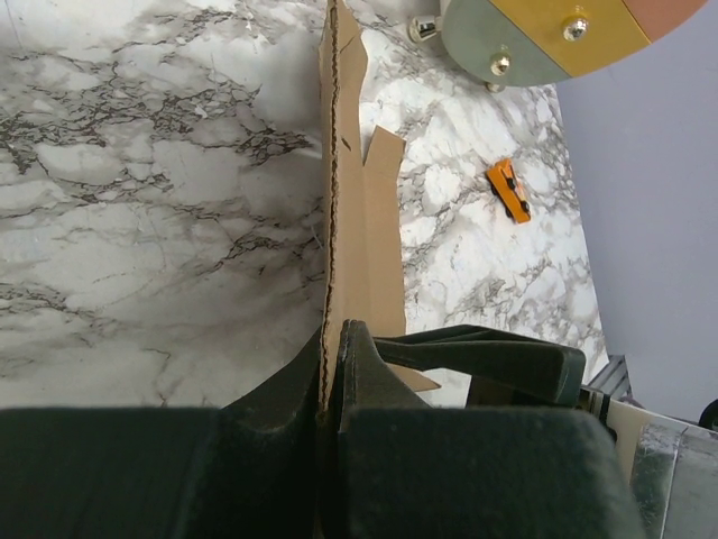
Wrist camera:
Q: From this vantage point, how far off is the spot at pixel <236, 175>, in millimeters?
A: I'd say 304 millimeters.
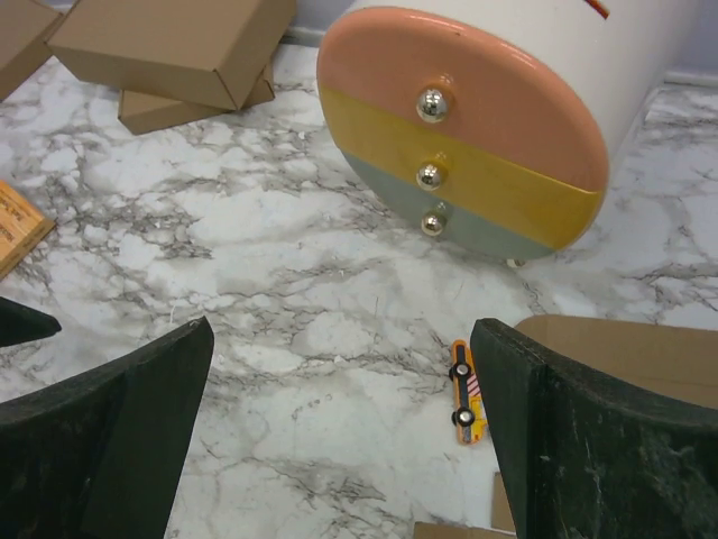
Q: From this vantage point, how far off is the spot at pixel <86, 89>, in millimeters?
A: I'd say 643 millimeters.
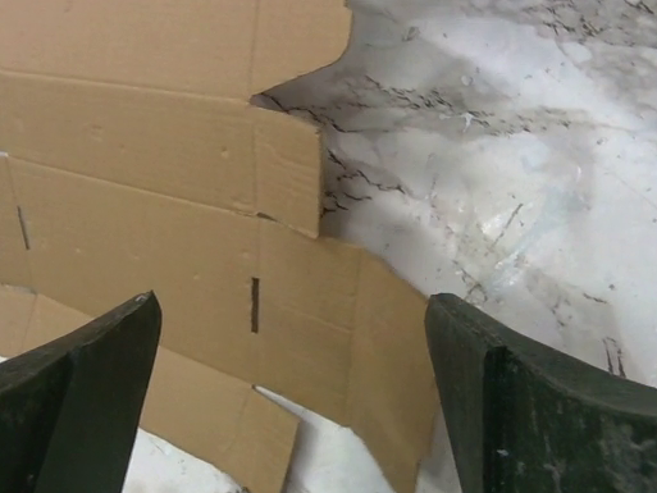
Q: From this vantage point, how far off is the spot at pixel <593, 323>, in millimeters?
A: I'd say 194 millimeters.
